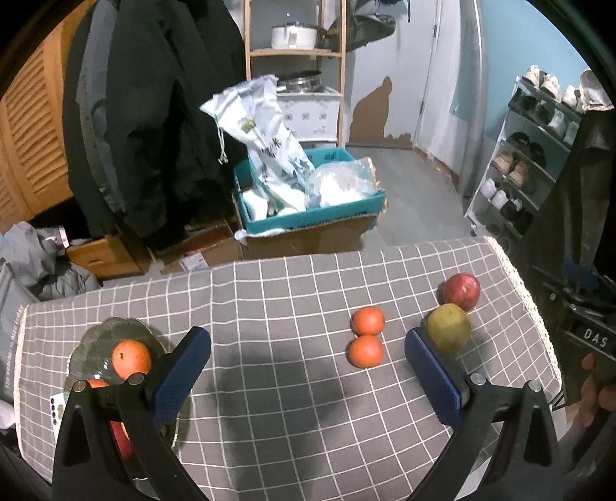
is the spot at pixel <305, 230> closer than 23 centimeters to the camera
1) No
2) Yes
=> 1
The spot at pixel <229, 428> is how far from the camera?
1) 21.1 centimeters
2) 36.3 centimeters
=> 1
How far does the spot at pixel <305, 230> sit from the spot at pixel <229, 428>?
1) 25.4 centimeters
2) 43.1 centimeters
=> 2
In this picture, how far from the camera is the spot at pixel <123, 258>?
1) 17.3 centimeters
2) 27.3 centimeters
3) 43.0 centimeters
4) 67.7 centimeters
=> 4
The spot at pixel <335, 212> is how far from the camera?
1) 53.2 centimeters
2) 80.9 centimeters
3) 35.0 centimeters
=> 1
dist the spot at pixel <455, 231> to the spot at pixel <123, 258>?
1) 148.9 centimeters
2) 425.7 centimeters
3) 88.1 centimeters
4) 251.8 centimeters
=> 1
Need depth of the spot at pixel <198, 136> from the camera.
1) 45.9 centimeters
2) 26.6 centimeters
3) 15.4 centimeters
=> 1
